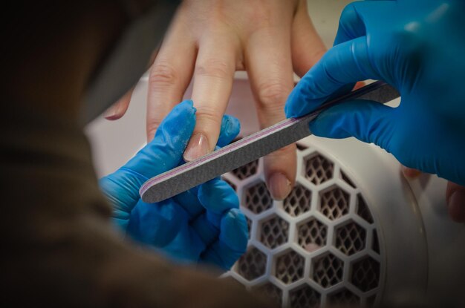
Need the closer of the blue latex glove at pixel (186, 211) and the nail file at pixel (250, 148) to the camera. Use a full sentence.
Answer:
From the camera's viewpoint, the closer of the blue latex glove at pixel (186, 211) and the nail file at pixel (250, 148) is the nail file.
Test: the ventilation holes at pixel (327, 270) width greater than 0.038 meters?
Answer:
No
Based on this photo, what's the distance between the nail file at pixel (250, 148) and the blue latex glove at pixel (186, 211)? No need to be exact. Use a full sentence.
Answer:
The distance of the nail file at pixel (250, 148) from the blue latex glove at pixel (186, 211) is about 7 centimeters.
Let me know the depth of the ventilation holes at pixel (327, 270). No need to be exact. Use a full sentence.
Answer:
The ventilation holes at pixel (327, 270) has a depth from the camera of 37 centimeters.
